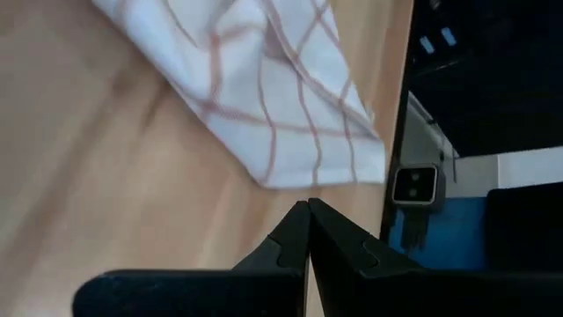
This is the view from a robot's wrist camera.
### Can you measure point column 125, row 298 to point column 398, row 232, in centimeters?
My estimate is 30.9 centimeters.

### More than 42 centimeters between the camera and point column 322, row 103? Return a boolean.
False

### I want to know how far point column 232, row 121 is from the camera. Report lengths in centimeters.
Roughly 20.8 centimeters from the viewpoint.

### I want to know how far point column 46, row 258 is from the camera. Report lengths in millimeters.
Looks like 133 millimeters.

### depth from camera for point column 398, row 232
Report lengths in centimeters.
It's 30.3 centimeters away.

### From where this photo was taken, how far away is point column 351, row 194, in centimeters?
About 28.9 centimeters.

